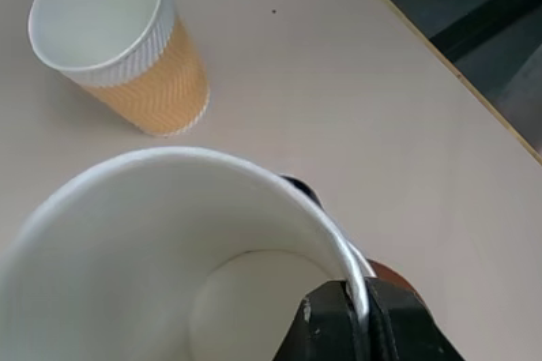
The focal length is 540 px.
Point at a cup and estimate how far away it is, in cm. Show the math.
Position in the image: (125, 67)
Edges: (62, 73), (178, 20)
Span in the image = √((178 - 62)² + (73 - 20)²) = 128 px
Real span ≈ 6.3 cm
Depth = focal length × real span / span in the image = 540 × 6.3 / 128 = 26.6 cm
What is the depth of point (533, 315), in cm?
26.6
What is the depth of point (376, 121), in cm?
30.6
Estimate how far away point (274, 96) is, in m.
0.323
